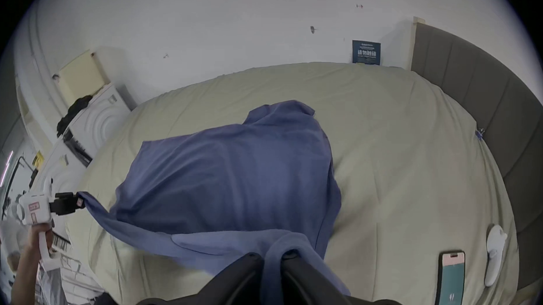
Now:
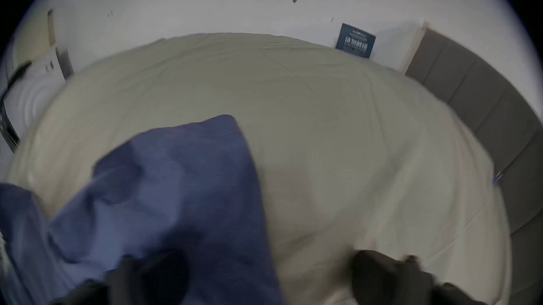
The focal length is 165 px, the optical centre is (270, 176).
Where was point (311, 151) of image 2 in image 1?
[334, 133]
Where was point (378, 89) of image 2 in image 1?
[374, 95]
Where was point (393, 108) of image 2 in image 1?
[381, 106]
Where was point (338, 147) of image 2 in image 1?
[345, 130]
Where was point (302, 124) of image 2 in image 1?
[330, 124]
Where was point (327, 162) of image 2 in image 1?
[340, 136]
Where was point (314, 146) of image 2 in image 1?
[335, 131]
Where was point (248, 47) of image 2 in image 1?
[294, 81]
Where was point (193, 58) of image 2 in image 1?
[266, 94]
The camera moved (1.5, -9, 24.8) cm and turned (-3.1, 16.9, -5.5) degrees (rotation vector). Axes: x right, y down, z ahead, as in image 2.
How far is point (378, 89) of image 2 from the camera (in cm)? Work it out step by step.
Match in image 1: (374, 95)
Lens distortion: too large to triangulate
Estimated depth ≈ 25.4 cm
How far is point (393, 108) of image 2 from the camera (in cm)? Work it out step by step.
Match in image 1: (381, 106)
Lens distortion: too large to triangulate
Estimated depth ≈ 21.3 cm
